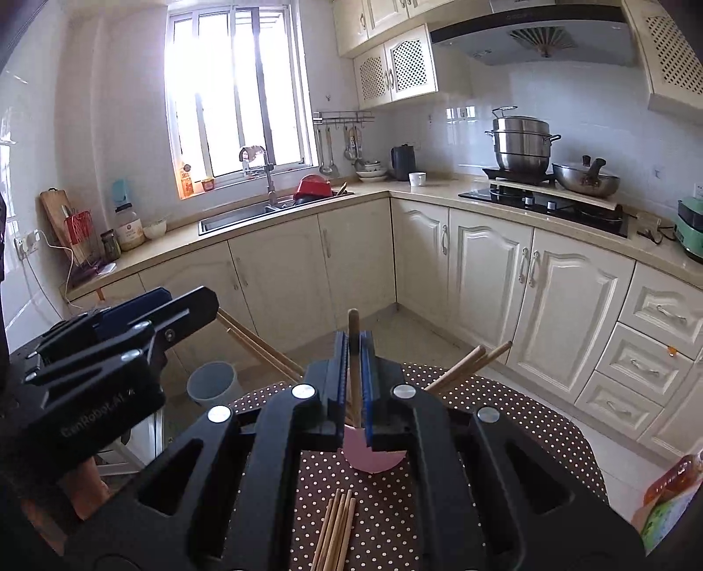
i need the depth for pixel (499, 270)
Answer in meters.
1.001 m.
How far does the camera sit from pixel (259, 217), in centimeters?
117.8 cm.
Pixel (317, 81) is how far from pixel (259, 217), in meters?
1.171 m.
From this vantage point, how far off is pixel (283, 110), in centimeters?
162.3 cm.
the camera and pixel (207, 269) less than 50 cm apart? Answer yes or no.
No.
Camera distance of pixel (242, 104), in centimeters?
145.1 cm.
